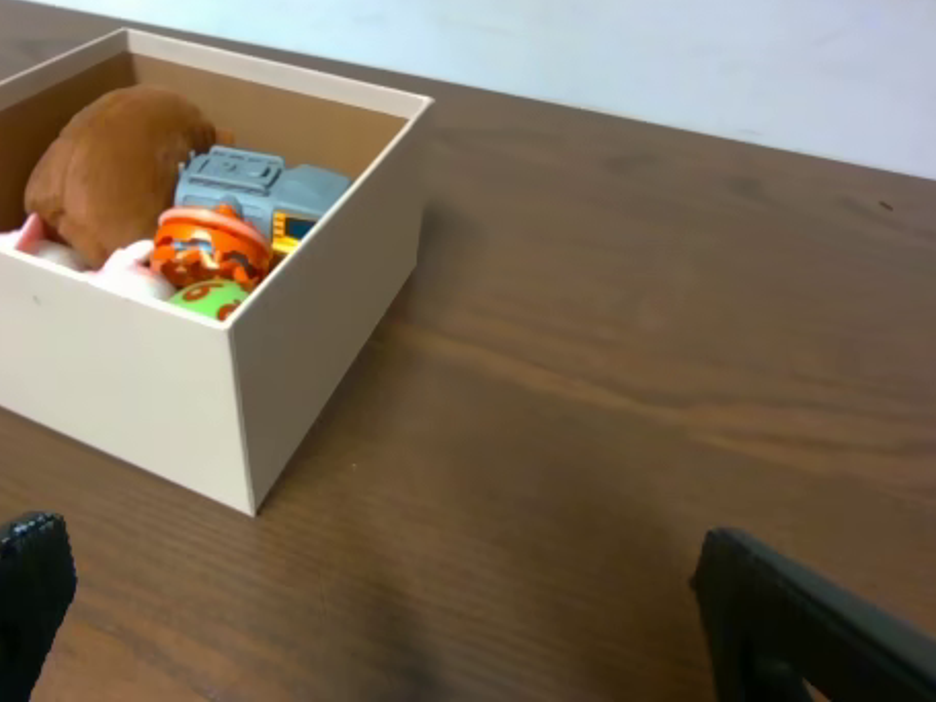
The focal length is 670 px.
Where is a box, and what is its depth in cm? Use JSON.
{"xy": [189, 393], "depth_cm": 22.3}
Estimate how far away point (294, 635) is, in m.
0.231
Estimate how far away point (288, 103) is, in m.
0.351
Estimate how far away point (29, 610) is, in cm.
8.7
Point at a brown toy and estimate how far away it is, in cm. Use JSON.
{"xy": [103, 179], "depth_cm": 30.2}
